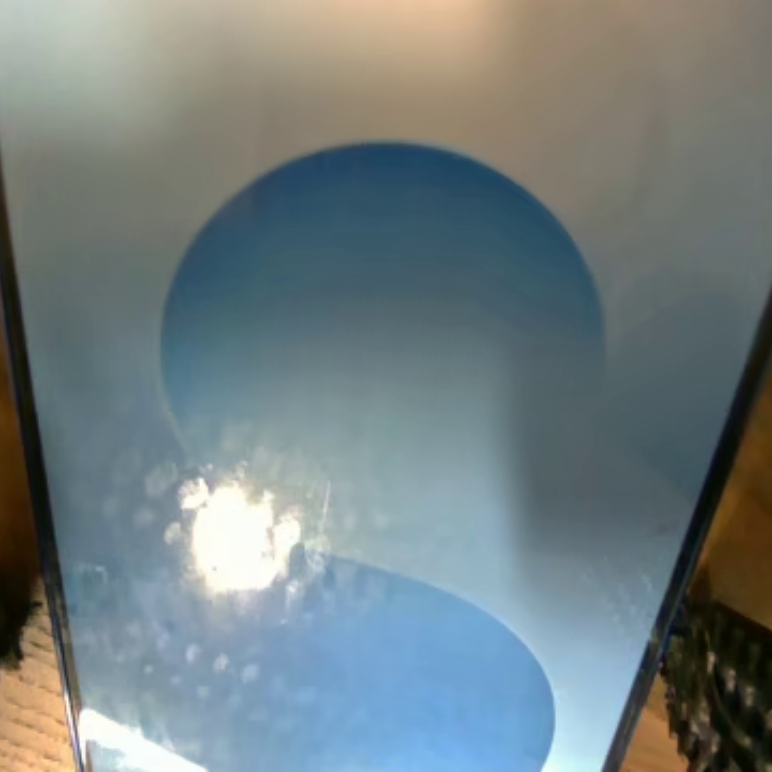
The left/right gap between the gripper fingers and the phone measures 7 mm to the right.
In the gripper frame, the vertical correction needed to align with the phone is 55 mm up.
